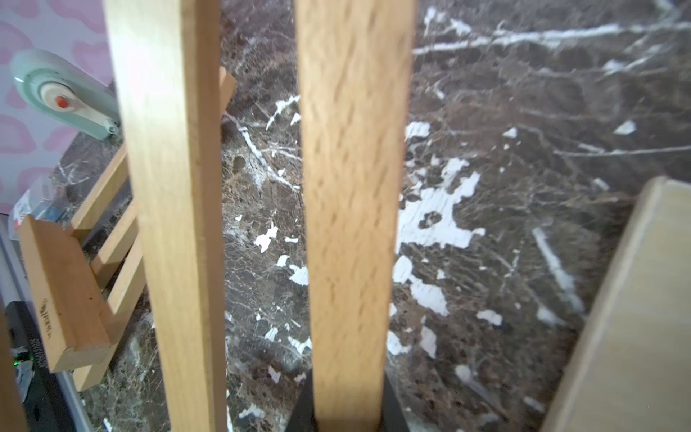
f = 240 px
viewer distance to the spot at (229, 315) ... 18.9 cm.
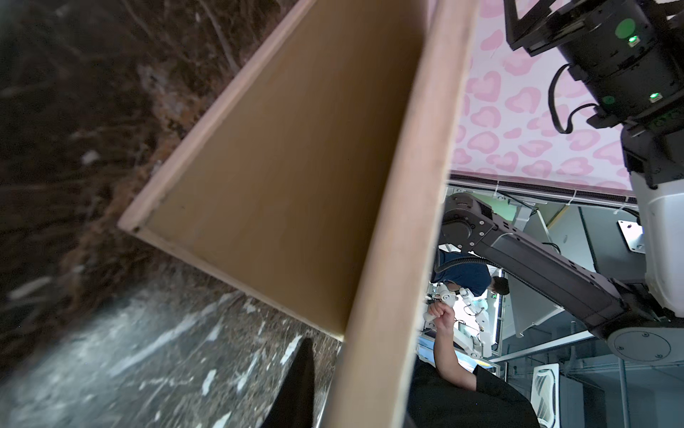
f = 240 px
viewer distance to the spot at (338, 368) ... 6.6 cm.
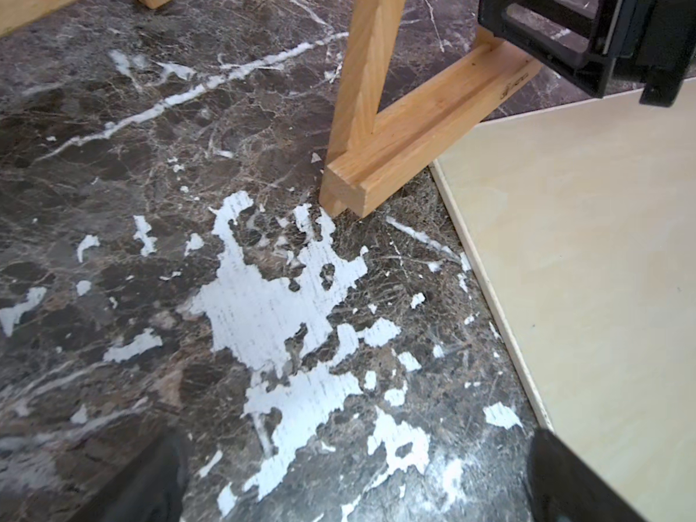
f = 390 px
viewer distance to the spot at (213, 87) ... 23.1 cm.
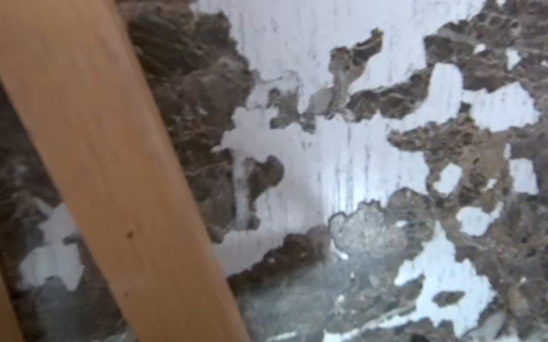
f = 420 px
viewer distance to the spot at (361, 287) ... 12.8 cm.
